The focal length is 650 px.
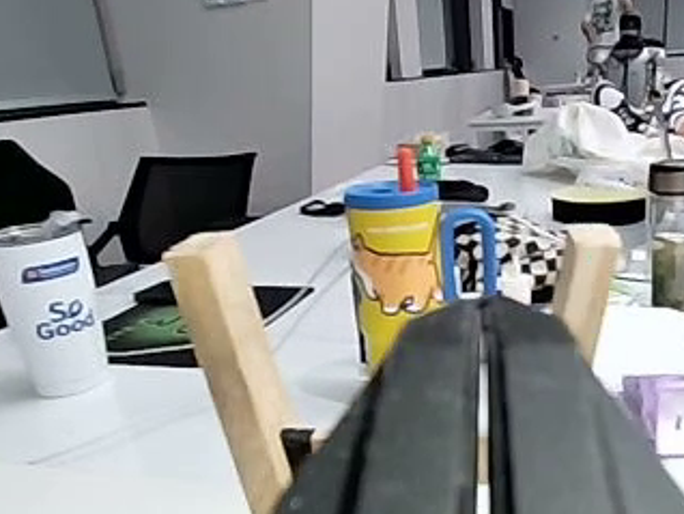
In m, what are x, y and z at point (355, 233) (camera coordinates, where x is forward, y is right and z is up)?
(0.572, 0.013, 0.020)

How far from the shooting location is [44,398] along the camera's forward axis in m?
0.746

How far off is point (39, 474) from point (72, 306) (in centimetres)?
18.9

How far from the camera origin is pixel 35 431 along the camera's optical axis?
67.5 centimetres

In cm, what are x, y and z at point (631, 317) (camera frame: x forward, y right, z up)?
(54.3, 25.5, -5.3)

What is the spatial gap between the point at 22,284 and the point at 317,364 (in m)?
0.294

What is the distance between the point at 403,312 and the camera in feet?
1.898

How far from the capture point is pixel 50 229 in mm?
719

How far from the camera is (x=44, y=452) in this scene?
0.634 metres

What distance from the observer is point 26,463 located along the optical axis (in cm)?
61.6

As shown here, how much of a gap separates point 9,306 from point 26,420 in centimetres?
11.4

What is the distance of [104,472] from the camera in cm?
58.5

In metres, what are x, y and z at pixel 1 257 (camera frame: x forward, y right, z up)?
(0.701, -0.318, -0.002)

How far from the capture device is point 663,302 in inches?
28.16

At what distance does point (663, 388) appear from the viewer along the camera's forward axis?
1.509 ft
